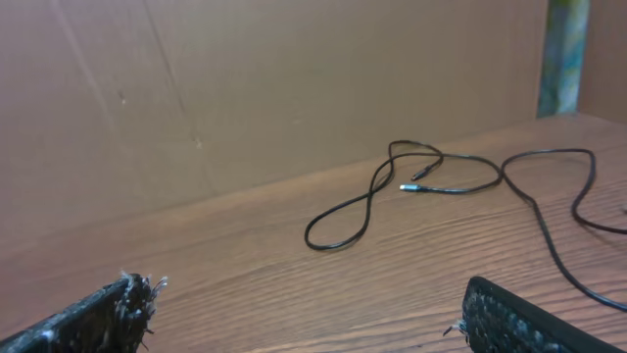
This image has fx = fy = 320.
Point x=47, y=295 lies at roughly 0.467 metres from the camera.
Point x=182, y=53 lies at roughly 0.544 metres from the camera.
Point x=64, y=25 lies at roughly 0.515 metres from the camera.
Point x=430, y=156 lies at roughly 0.587 metres from the camera.
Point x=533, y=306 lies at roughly 0.074 metres from the camera.
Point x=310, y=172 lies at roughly 0.648 metres from the camera.
